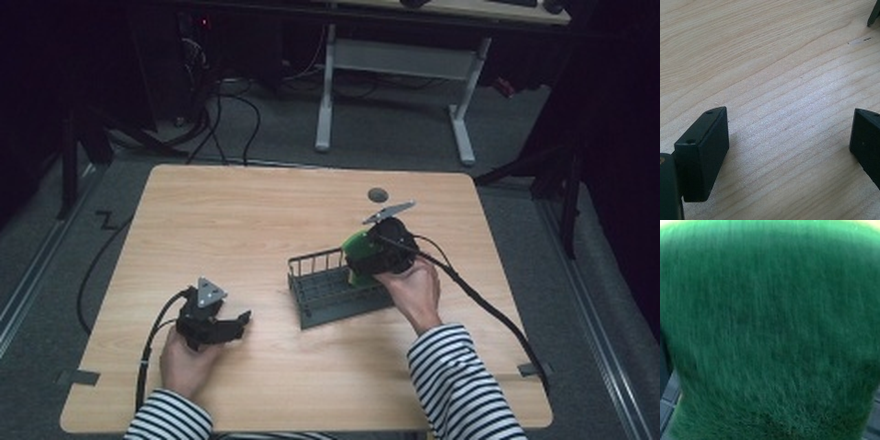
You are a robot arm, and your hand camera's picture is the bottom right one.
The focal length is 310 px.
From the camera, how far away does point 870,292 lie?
7.1 cm

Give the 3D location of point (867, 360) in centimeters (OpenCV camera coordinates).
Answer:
(2.4, 0.7, 7.8)

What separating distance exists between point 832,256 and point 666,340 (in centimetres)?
4.8

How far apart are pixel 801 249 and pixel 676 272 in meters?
0.03

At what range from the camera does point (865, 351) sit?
7.7cm

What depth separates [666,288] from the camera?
0.07 meters

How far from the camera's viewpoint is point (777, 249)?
67mm

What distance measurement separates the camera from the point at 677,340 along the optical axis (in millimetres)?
79

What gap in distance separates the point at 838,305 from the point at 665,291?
42 mm

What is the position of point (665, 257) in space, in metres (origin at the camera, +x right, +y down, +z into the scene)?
(-0.025, -0.017, 0.069)

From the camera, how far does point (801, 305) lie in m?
0.07

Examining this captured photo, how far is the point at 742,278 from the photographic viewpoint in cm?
6.8

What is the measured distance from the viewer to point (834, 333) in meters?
0.07

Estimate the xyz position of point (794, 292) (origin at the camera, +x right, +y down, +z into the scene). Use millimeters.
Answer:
(5, -9, 70)

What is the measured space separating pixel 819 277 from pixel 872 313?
15 mm

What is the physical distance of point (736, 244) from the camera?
0.07 metres
